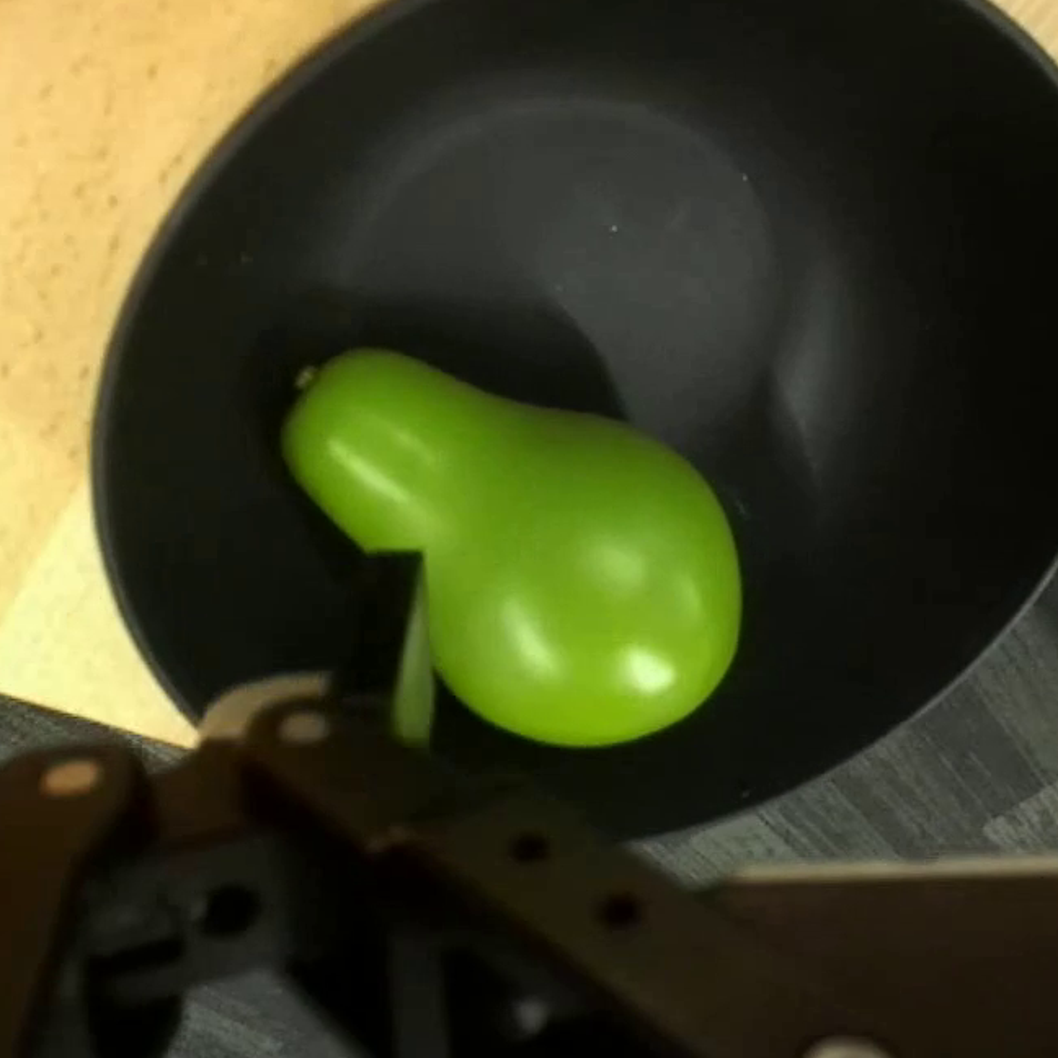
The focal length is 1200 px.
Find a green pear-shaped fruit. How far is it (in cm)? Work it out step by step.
Position in the image: (586, 570)
Opposite edges: (409, 356), (677, 721)
Size in pixels = √((677 − 409)² + (721 − 356)²) = 453 px
Real size ≈ 8.4 cm
Distance from the camera = focal length × real size ÷ size in pixels = 1200 × 8.4 ÷ 453 = 22.3 cm
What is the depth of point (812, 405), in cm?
25.9
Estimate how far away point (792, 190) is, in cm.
23.3
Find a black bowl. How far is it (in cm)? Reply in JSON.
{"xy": [929, 374], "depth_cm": 24.1}
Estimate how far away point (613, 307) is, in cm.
24.3
